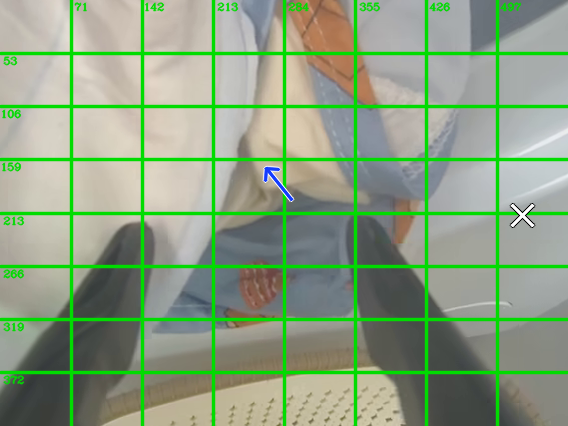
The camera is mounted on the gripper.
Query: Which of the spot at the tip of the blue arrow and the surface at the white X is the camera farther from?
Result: the surface at the white X
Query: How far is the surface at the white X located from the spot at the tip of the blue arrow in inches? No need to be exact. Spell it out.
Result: six inches
